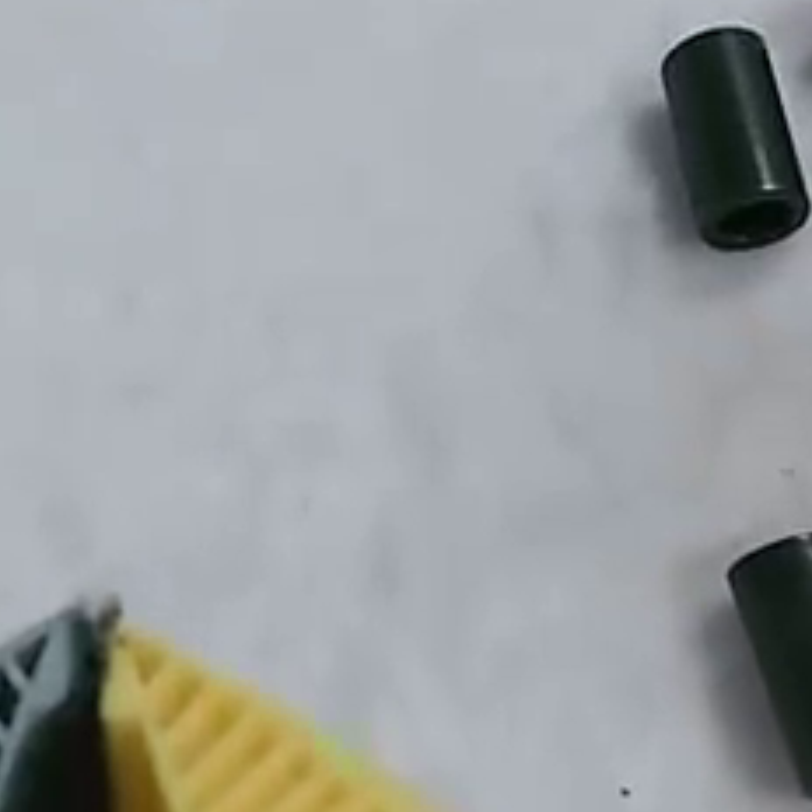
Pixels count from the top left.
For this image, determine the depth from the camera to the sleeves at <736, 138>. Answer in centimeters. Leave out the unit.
26.3

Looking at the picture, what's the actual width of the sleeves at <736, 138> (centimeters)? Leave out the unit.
1.9

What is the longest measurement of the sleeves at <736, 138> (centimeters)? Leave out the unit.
3.8

